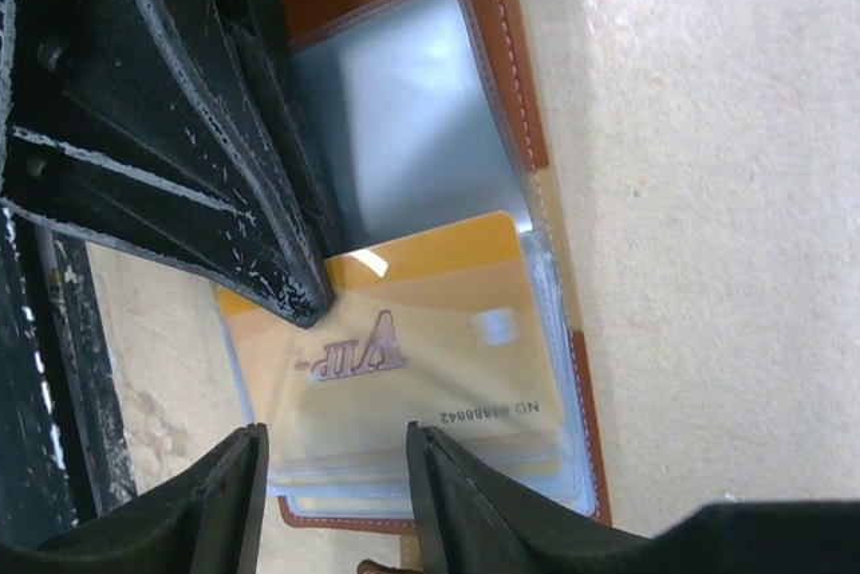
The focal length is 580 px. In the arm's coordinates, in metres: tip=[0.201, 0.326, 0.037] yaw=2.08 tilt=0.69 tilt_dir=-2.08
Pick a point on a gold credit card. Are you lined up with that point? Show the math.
Gold credit card: pixel (422, 352)
Where the gripper would land, going straight down: (361, 432)
Error right in the picture ≈ 0.018 m
Error up in the picture ≈ 0.026 m
Picture right, in the arm's axes = (cos(yaw), sin(yaw)) = (cos(2.08), sin(2.08)) = (-0.487, 0.873)
Picture up, in the arm's axes = (-sin(yaw), cos(yaw)) = (-0.873, -0.487)
Move = error right × picture right + error up × picture up = 0.018 × (-0.487, 0.873) + 0.026 × (-0.873, -0.487) = (-0.031, 0.003) m
New position = tip + move = (0.201, 0.326) + (-0.031, 0.003) = (0.170, 0.329) m
Distance to move = √((-0.031)² + 0.003²) = 0.031 m
Lined up (within 0.02 m)? 0.031 ≥ 0.02, so no
